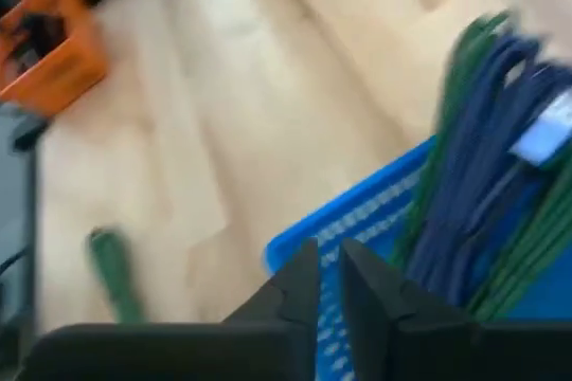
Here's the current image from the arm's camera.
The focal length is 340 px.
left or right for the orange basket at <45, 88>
Left.
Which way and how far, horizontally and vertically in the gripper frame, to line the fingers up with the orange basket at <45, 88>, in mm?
282 mm to the left, 33 mm up.
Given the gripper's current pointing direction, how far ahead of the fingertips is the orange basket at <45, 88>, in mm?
About 283 mm.
